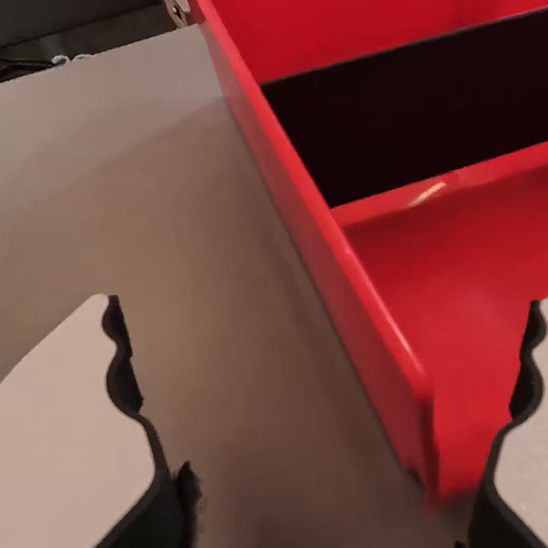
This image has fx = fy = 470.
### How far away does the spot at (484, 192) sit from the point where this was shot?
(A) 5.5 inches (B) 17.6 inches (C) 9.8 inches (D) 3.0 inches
C

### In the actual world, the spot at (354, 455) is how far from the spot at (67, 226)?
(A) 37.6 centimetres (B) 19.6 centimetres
B

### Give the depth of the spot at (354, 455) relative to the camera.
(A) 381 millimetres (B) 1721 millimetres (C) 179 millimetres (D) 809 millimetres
C

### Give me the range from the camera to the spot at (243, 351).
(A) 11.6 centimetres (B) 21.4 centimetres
B

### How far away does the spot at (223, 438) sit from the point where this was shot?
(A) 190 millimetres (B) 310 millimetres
A

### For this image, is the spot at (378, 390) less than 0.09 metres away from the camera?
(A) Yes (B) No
B

